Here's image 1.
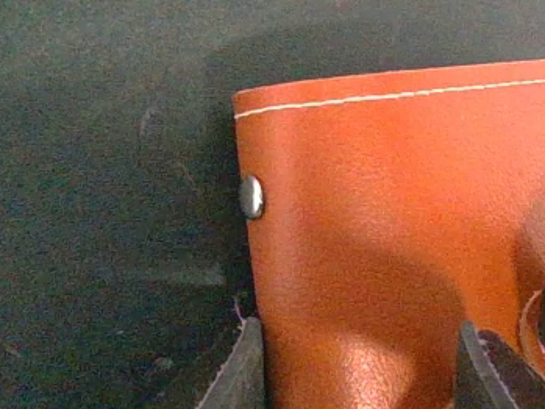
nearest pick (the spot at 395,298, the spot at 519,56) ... the spot at 395,298
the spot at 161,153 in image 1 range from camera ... 10 cm
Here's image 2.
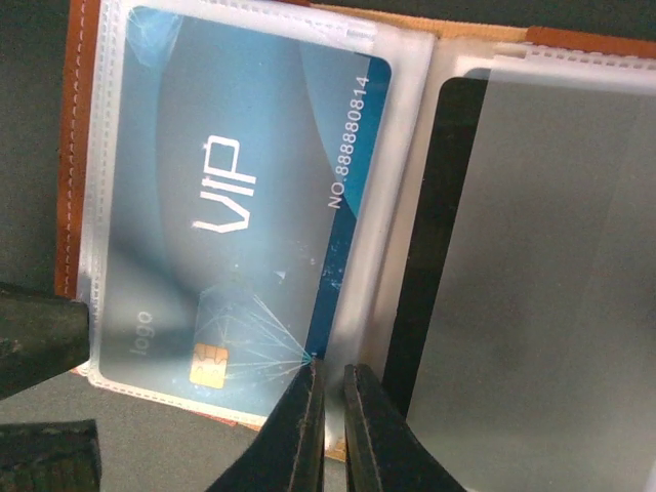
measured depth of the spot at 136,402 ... 11 cm
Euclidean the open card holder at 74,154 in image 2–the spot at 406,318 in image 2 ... 9 cm
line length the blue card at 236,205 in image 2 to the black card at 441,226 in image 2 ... 4 cm
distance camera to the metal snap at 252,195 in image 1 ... 9 cm
